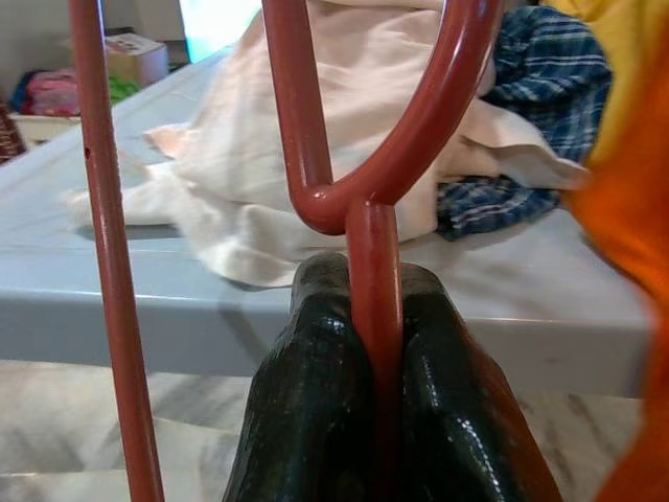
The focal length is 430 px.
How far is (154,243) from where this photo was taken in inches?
8.34

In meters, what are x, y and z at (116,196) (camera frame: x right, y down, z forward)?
(-0.068, -0.017, 0.128)

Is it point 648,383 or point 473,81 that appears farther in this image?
point 648,383

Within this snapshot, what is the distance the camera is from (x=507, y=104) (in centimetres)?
29.0

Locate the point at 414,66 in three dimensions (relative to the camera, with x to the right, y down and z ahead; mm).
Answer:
(39, -94, 215)

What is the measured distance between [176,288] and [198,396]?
93.9 cm

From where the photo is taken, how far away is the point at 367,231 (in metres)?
0.063

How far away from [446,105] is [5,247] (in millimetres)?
238

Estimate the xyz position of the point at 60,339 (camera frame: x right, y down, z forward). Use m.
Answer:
(-0.129, 0.041, 0.194)

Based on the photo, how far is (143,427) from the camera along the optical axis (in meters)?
0.122

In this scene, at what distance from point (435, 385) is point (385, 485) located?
21 millimetres

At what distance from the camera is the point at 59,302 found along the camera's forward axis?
184 millimetres

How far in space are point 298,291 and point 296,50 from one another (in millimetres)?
45

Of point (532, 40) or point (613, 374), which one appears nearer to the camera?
point (613, 374)

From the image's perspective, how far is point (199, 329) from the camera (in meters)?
0.185

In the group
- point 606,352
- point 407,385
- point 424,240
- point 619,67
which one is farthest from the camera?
point 619,67

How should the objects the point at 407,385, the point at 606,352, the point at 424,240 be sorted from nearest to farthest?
the point at 407,385, the point at 606,352, the point at 424,240

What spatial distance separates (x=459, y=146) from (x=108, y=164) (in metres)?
0.190

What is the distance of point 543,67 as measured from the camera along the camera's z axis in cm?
29.8

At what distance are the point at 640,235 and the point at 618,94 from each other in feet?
0.316

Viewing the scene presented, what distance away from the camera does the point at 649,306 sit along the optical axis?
0.183m

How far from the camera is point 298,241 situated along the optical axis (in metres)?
0.187

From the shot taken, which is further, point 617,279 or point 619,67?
point 619,67
